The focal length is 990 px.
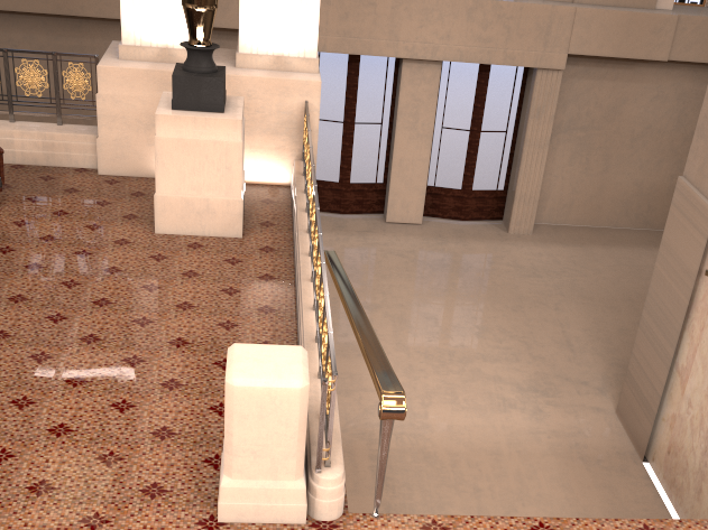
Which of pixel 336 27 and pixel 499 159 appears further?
pixel 499 159

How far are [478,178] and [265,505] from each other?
12.9 meters

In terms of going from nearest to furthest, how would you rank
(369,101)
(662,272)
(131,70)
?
(131,70)
(662,272)
(369,101)

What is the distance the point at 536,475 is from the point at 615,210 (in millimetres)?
8281

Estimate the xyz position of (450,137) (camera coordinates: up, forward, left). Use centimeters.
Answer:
(208, 1688, -160)

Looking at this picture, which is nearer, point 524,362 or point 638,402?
point 638,402

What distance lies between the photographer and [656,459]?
35.3 ft

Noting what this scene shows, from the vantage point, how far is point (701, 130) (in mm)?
10407

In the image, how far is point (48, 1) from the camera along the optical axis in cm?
1519

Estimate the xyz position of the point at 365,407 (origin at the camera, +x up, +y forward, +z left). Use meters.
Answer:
(-1.67, 11.58, -0.13)

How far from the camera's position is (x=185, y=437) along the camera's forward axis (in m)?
5.48

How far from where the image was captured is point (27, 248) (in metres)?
7.65

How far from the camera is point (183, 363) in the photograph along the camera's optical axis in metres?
6.24

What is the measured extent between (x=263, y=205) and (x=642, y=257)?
960 centimetres

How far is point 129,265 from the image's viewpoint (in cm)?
753

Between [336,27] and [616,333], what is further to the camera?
[336,27]

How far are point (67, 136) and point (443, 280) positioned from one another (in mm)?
7182

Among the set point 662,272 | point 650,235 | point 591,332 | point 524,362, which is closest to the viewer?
point 662,272

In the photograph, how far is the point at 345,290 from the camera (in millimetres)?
7169

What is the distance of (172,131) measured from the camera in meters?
7.83

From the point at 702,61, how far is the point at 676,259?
22.1ft

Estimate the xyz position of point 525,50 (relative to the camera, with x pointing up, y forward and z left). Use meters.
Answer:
(3.23, 15.85, -2.63)

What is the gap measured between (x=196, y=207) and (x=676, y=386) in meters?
5.55
